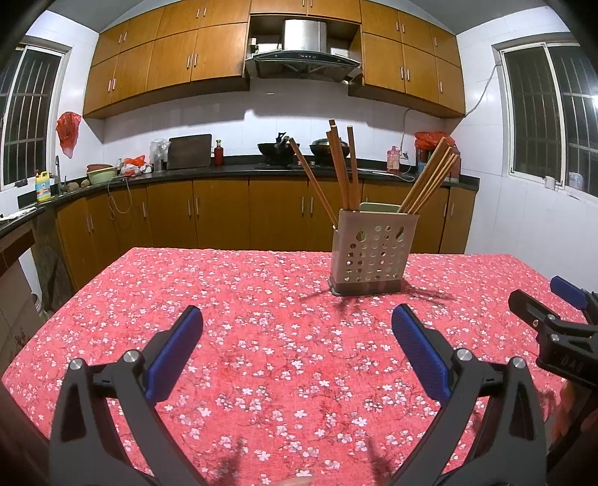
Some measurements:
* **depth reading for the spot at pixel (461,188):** 1.55 m.
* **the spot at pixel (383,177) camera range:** 1.46 m.
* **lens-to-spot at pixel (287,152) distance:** 1.54 m.
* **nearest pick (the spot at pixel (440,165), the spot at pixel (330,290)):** The spot at pixel (440,165).
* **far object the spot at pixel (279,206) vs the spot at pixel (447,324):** The spot at pixel (279,206).
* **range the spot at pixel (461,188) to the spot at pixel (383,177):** 0.79 m.
